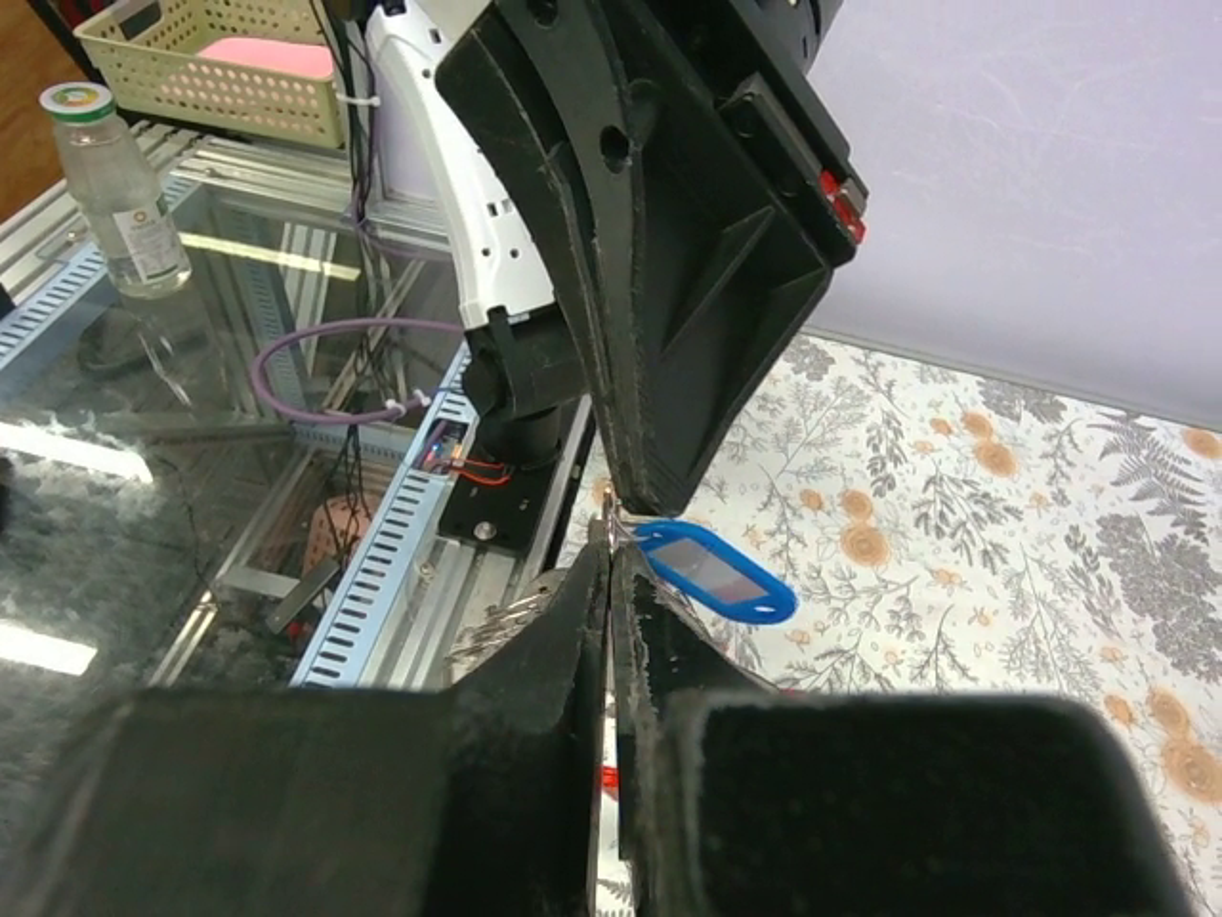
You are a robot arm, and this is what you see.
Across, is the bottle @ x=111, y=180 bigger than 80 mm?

no

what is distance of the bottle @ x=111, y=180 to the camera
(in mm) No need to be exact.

~580 mm

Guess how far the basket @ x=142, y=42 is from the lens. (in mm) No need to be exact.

~866 mm

